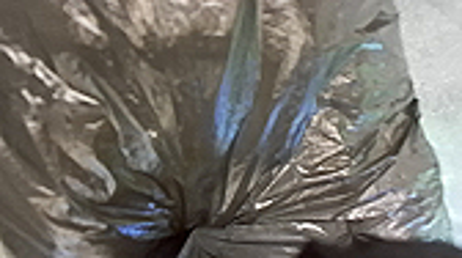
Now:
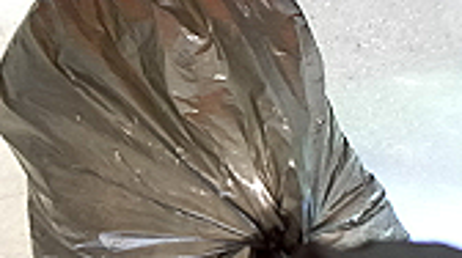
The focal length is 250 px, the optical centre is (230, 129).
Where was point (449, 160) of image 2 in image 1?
out of view
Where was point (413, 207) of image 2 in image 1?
out of view
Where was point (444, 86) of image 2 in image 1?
out of view
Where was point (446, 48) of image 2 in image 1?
out of view
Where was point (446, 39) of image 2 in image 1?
out of view
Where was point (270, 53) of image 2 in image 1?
out of view
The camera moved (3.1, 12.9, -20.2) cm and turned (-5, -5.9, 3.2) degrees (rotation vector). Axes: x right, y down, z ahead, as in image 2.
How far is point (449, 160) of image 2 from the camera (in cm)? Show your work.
Match in image 1: out of view, so can't triangulate
Depth ≈ 88.3 cm
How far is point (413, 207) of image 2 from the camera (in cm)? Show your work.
Match in image 1: out of view, so can't triangulate
Depth ≈ 81.5 cm
